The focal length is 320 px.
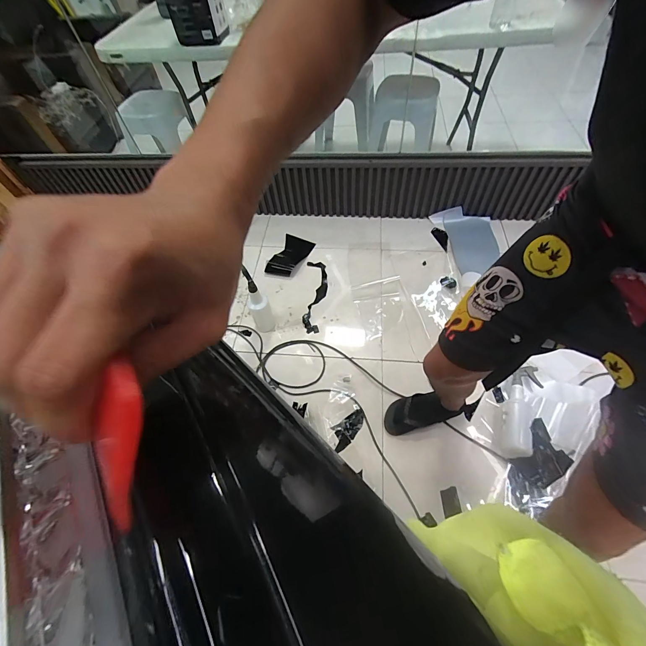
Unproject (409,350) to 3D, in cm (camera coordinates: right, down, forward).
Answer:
(34.1, 11.0, 124.6)

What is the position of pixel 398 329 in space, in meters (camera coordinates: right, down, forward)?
(0.311, 0.029, 1.308)

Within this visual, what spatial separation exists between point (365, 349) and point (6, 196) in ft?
6.200

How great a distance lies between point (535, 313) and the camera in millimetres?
478

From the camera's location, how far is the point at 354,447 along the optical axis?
1054 mm

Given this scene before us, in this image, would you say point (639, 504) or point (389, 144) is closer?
point (639, 504)

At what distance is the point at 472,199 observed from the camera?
1529 millimetres

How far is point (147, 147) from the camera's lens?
1713 mm

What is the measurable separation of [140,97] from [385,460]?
205.1 centimetres

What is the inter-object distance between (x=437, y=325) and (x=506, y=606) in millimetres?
1134

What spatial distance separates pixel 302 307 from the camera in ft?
4.581

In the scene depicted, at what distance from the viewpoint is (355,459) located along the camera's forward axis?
103.3cm

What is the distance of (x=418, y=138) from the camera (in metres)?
1.556

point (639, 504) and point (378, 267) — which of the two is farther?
point (378, 267)

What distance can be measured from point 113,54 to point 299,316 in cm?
126.9

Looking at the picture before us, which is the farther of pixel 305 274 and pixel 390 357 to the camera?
pixel 305 274

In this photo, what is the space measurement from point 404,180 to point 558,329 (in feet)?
3.962

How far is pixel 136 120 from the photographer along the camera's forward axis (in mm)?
1579

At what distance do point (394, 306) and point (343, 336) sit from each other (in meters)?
0.259

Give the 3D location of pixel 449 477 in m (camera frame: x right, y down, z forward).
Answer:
(0.390, 0.478, 0.978)

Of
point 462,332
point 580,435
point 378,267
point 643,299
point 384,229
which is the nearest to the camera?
point 643,299

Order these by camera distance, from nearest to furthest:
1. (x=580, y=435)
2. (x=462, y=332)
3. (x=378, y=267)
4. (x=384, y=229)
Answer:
(x=462, y=332), (x=580, y=435), (x=378, y=267), (x=384, y=229)

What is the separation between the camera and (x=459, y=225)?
1.572 metres
